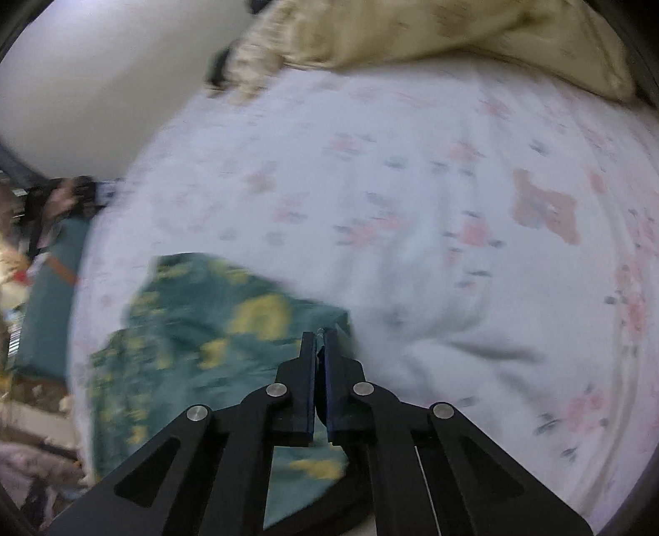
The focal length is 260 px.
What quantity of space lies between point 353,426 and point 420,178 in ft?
0.623

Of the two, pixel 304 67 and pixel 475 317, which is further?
pixel 304 67

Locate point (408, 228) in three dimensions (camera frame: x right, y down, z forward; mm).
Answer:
(58, -28, 180)

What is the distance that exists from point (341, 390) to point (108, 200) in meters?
1.391

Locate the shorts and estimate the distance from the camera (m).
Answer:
(213, 322), 0.211 m

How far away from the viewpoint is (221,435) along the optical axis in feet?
0.192

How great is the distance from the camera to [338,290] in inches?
7.34

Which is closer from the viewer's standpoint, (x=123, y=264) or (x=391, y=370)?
(x=391, y=370)

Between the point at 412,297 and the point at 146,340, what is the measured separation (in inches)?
12.26

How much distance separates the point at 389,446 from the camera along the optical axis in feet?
0.169

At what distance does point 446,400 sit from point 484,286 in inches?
2.86

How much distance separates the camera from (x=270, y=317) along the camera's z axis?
0.189 metres

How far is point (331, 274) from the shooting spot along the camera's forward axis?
19.3 cm

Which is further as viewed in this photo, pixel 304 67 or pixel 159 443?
pixel 304 67

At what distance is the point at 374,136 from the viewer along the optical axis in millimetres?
242

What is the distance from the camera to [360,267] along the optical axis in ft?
0.607

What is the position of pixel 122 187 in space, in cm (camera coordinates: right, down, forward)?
(-101.1, -40.6, 91.0)

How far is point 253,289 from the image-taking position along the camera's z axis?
0.683 feet
